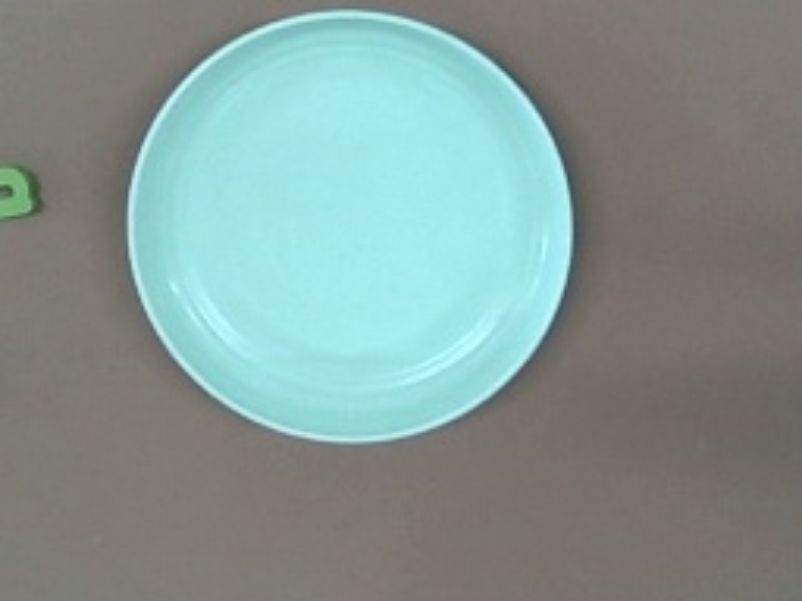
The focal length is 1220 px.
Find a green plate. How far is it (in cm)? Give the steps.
Location: (346, 205)
Edges: (130, 228), (571, 228)
Apparent span = 571 - 130 = 441 px
Physical span: about 19.8 cm
Depth = focal length * physical span / apparent span = 1220 * 19.8 / 441 = 54.8 cm
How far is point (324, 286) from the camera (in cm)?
56.6
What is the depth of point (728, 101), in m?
0.549
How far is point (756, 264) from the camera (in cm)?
56.5
